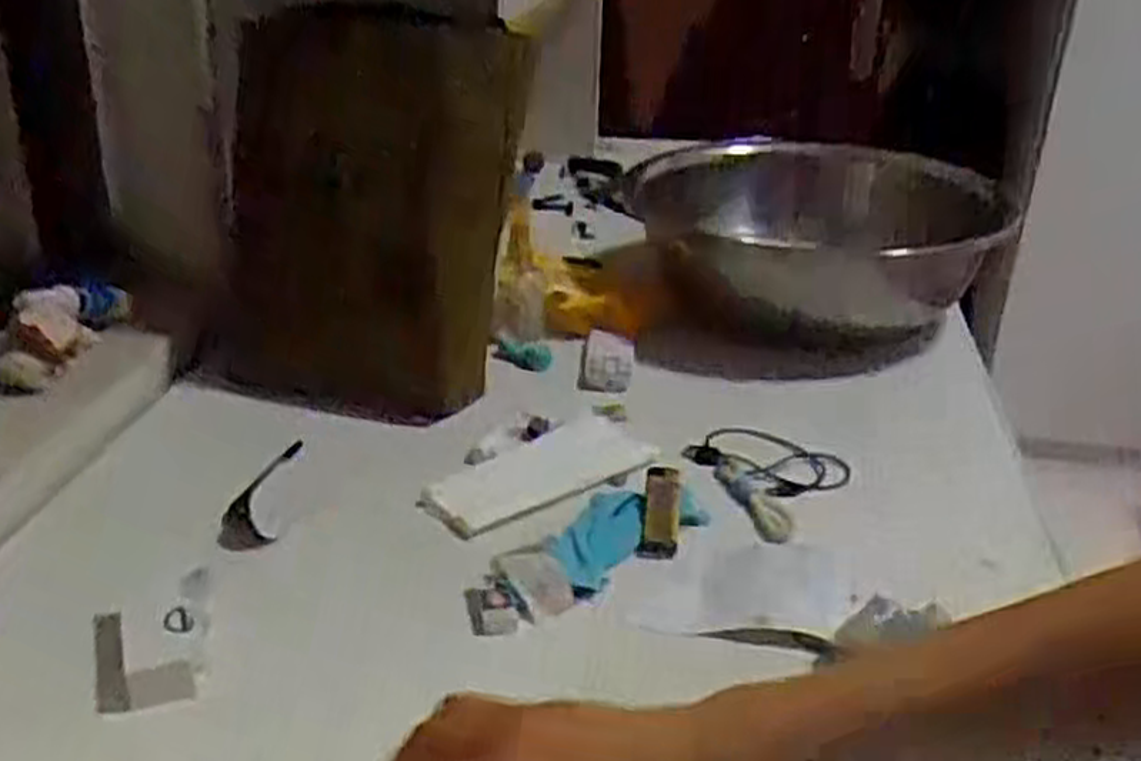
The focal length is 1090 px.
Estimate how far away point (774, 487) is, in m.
0.808
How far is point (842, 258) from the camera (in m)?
1.062
